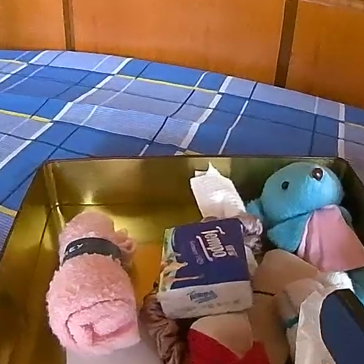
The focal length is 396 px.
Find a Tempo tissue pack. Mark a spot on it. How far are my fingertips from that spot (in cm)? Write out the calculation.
Where the fingertips would meet: at (153, 276), depth ≈ 13.1 cm
Tempo tissue pack: at (210, 268), depth ≈ 22.0 cm
Ahead = object depth - fingertip depth = 22.0 - 13.1 = 8.9 cm
Right of the fingertips ≈ 3.2 cm
Down from the fingertips ≈ 2.0 cm
Straight-line distance = sqrt(ahead^2 + right^2 + down^2) = sqrt(8.9^2 + 3.2^2 + 2.0^2) = 9.7 cm
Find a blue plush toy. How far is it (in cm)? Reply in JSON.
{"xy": [306, 207], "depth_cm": 28.9}
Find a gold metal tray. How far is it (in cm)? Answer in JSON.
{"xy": [29, 272], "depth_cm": 29.1}
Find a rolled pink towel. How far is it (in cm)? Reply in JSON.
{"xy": [91, 291], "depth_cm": 20.7}
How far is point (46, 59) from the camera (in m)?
0.671
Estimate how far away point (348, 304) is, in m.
0.092
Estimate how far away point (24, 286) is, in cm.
27.5
